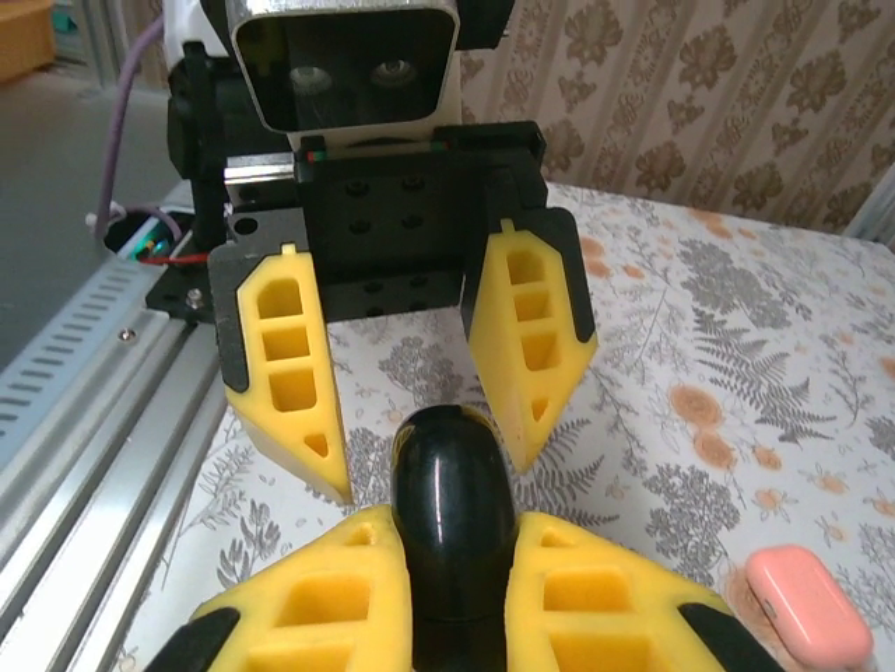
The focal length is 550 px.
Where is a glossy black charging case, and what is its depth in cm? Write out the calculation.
Location: (450, 518)
Edge pixels: (404, 548), (518, 531)
Size in the image = √((518 − 404)² + (548 − 531)²) = 115 px
Physical size ≈ 1.7 cm
Distance = focal length × physical size ÷ size in the image = 550 × 1.7 ÷ 115 = 8.1 cm
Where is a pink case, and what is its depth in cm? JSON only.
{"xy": [808, 606], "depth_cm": 27.2}
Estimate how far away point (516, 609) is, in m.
0.063
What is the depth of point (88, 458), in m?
0.287
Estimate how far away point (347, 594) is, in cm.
7.2
